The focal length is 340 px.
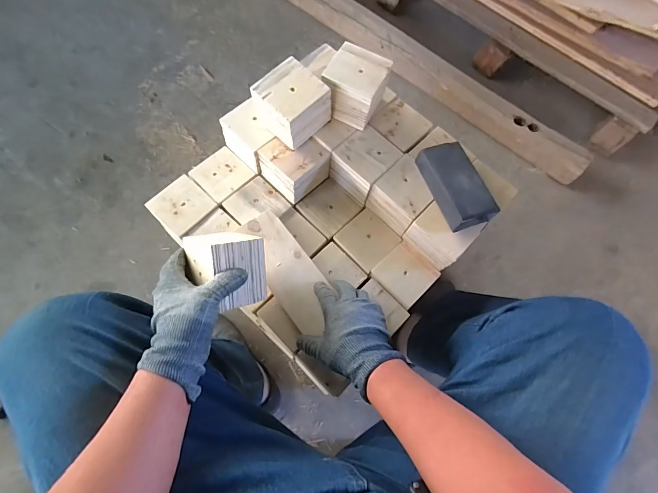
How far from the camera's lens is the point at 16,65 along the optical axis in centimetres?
111.2

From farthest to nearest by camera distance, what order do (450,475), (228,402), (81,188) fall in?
(81,188)
(228,402)
(450,475)

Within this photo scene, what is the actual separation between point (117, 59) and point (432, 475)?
1.416m

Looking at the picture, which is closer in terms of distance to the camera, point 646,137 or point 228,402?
point 228,402

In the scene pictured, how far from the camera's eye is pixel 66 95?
106.4cm

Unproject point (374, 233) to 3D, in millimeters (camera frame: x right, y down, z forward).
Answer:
(83, -24, 623)

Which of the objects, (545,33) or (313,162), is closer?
(313,162)

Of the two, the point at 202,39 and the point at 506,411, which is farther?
the point at 202,39

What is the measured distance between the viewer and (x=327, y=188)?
2.153 feet

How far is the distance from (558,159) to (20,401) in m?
1.258

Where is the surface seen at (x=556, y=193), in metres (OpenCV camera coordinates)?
(0.661, -0.156, 0.998)

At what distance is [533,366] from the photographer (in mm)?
401

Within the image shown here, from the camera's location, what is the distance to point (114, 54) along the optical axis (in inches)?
45.34

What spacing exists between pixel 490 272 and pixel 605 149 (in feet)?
1.779

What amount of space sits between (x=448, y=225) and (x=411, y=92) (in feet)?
2.505

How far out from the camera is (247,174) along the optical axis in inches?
25.55

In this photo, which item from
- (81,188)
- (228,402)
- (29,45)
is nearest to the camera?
(228,402)

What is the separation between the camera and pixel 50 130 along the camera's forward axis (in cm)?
101.3

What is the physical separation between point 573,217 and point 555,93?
0.436m

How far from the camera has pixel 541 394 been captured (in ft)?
1.266

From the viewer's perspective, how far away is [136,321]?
432 millimetres

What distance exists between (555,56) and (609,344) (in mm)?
1008

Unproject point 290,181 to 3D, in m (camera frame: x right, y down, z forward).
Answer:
(-0.064, -0.107, 0.570)
